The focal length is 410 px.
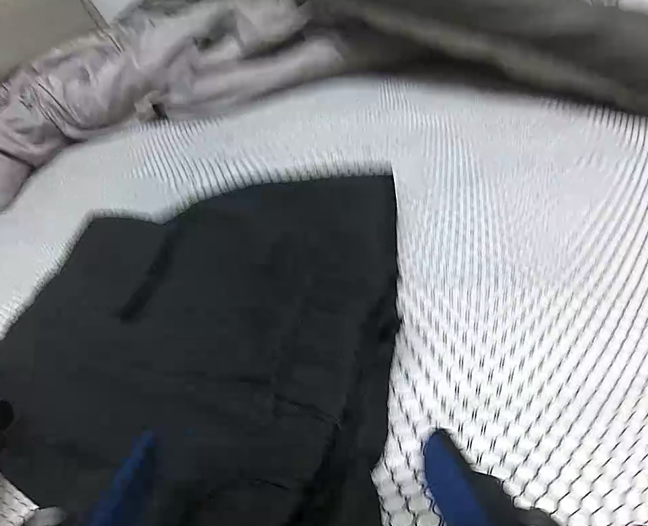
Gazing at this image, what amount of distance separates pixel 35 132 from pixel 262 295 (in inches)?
31.65

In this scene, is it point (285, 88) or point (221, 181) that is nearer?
point (221, 181)

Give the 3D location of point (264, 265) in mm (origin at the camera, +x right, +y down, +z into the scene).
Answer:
(-36, 1, 245)

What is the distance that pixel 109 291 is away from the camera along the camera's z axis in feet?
0.856

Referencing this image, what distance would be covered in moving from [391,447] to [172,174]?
17.32 inches

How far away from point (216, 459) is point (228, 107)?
59.9 cm

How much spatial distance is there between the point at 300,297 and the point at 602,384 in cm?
17.9

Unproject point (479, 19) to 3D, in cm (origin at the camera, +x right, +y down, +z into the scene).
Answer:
(20.3, -31.7, 42.6)

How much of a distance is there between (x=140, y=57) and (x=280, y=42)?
0.264 meters

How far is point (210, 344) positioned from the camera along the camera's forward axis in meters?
0.206

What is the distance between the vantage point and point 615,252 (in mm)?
246

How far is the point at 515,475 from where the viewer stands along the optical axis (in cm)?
15.7

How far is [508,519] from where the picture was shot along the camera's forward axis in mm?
68

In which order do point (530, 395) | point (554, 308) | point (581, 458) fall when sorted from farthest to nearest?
1. point (554, 308)
2. point (530, 395)
3. point (581, 458)

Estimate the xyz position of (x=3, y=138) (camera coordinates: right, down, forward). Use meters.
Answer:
(-0.667, -0.298, 0.642)

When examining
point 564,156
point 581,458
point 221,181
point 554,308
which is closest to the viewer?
point 581,458

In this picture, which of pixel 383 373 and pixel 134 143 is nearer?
pixel 383 373

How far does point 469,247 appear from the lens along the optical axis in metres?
0.278

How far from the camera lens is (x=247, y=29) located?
57.6cm

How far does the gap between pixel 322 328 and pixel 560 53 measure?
1.556 ft

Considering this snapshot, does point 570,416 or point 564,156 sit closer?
point 570,416

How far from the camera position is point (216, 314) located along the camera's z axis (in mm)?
222

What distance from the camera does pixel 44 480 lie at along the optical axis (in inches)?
6.38
